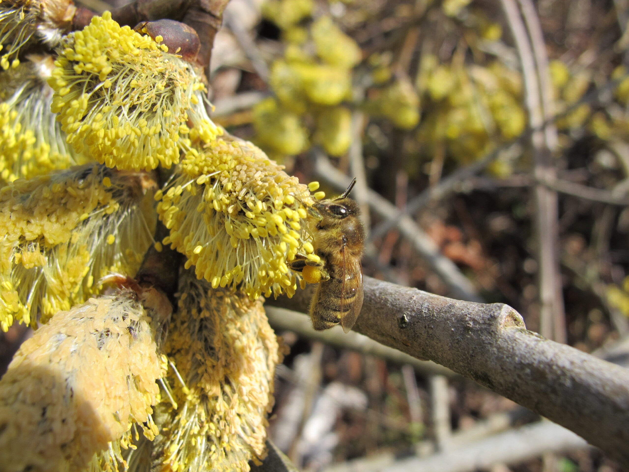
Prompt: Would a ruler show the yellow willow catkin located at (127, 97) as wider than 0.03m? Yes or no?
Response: no

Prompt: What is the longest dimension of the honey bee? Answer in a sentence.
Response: It measures roughly 0.015m.

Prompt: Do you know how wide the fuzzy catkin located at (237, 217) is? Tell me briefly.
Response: Somewhere near 0.016m.

